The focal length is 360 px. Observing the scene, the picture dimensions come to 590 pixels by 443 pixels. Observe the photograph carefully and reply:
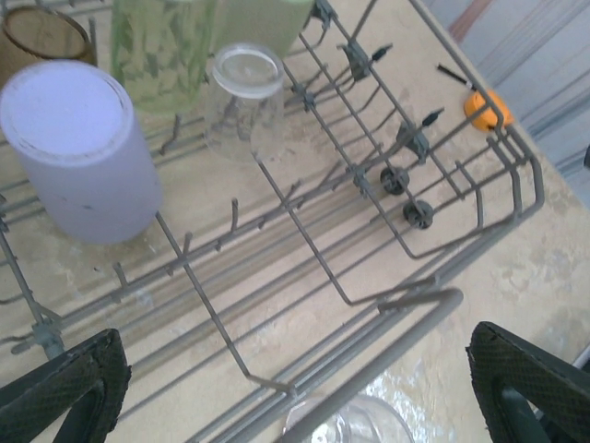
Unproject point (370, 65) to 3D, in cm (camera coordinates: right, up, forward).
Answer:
(8.2, 15.9, 37.1)

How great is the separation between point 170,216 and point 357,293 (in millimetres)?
202

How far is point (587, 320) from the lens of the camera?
439 mm

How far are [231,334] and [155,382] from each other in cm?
7.2

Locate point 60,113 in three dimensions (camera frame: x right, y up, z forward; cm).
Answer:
(-11.5, 5.3, 17.7)

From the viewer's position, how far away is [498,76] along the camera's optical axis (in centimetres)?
60.7

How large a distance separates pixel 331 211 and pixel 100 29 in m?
0.329

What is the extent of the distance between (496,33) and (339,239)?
47.4 cm

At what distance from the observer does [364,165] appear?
0.381 m

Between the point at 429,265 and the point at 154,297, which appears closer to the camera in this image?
the point at 154,297

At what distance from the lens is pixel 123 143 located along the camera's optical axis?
0.608 feet

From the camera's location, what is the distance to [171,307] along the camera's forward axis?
0.317 metres

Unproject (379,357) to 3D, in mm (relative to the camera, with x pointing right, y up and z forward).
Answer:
(35, -56, 144)

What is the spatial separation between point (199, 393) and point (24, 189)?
0.774 feet

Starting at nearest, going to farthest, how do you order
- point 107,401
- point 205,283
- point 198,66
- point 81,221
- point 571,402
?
point 571,402
point 107,401
point 81,221
point 198,66
point 205,283

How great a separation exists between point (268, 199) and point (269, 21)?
166mm

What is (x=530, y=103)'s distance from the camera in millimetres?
584

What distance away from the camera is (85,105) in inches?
7.15

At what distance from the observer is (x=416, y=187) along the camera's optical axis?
441 mm

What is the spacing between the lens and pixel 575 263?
0.468m

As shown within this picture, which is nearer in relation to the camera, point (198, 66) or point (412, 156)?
point (198, 66)

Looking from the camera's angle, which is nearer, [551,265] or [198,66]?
[198,66]

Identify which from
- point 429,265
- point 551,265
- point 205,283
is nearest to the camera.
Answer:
point 205,283
